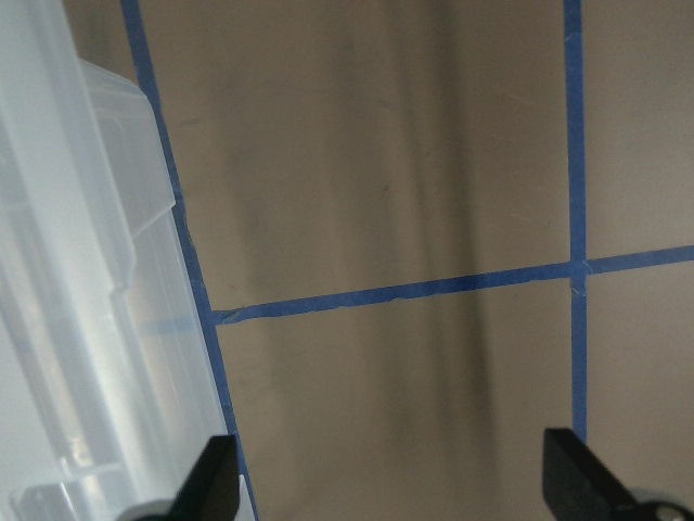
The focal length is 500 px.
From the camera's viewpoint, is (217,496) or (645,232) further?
(645,232)

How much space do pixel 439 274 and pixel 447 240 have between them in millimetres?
22

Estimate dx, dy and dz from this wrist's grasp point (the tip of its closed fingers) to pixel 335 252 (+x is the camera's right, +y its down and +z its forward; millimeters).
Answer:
(-20, -63, 150)

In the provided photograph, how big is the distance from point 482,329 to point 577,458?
205 mm

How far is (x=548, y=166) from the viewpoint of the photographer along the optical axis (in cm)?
30.0

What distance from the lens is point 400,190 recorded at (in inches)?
11.86

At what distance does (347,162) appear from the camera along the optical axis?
0.295 meters

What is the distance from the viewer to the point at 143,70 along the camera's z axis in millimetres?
278

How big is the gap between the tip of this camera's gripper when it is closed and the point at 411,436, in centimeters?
20.1

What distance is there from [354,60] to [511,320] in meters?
0.188

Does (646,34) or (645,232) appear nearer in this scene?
(646,34)

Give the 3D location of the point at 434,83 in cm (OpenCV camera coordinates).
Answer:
(4.8, -10.0, 28.5)

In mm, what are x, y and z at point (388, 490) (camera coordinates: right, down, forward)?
(28, 164, 360)

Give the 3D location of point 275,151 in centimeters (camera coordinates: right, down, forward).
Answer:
(-4.2, -6.3, 29.2)

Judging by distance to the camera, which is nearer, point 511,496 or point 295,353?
point 295,353

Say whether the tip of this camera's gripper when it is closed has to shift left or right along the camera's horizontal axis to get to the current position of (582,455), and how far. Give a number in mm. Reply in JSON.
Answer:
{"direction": "right", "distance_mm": 47}

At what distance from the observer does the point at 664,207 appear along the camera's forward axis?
309 millimetres

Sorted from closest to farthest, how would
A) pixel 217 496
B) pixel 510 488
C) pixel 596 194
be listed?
pixel 217 496 < pixel 596 194 < pixel 510 488

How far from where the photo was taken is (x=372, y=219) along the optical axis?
12.02 inches

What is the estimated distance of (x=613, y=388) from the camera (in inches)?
13.49

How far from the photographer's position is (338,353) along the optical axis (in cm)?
32.9

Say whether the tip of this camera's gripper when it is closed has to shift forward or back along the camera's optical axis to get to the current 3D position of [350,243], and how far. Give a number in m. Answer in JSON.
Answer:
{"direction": "forward", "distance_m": 0.149}

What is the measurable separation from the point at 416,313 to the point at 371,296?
3.1cm

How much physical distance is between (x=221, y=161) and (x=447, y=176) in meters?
0.133

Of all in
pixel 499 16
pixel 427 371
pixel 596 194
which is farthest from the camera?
pixel 427 371

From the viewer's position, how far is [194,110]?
0.285 meters

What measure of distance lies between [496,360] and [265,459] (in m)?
0.172
